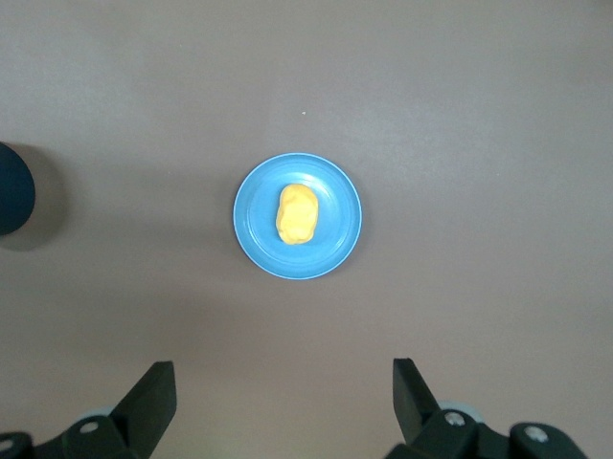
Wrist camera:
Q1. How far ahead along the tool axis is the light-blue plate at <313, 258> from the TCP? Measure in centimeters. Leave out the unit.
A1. 42.8

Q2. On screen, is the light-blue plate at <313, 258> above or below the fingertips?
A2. above

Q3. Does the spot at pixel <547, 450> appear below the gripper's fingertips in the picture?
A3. yes

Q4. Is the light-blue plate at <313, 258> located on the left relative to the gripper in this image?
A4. no

